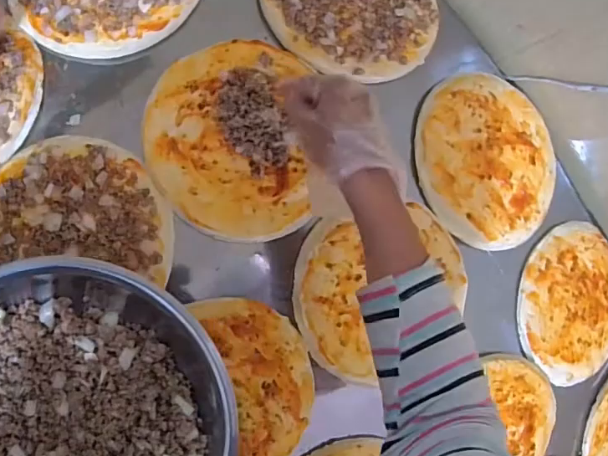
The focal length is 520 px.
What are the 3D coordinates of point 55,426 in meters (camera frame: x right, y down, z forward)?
(-0.203, 0.166, 0.368)

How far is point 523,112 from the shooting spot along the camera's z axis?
22.91 inches

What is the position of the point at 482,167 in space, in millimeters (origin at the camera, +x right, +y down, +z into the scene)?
(209, -72, 569)

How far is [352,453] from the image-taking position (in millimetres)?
516

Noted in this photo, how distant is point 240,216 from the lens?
0.489 metres

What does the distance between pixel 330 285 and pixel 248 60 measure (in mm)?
239

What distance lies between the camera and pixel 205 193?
1.583 ft

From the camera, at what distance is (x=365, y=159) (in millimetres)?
379

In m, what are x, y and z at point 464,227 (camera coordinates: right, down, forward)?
(0.183, -0.004, 0.565)

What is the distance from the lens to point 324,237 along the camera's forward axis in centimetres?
52.0

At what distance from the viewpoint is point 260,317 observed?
49.2cm

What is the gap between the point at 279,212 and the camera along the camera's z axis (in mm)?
502

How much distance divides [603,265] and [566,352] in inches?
5.05

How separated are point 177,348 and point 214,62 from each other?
0.277 metres

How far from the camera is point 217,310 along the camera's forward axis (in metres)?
0.475

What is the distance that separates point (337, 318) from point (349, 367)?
5.8 cm
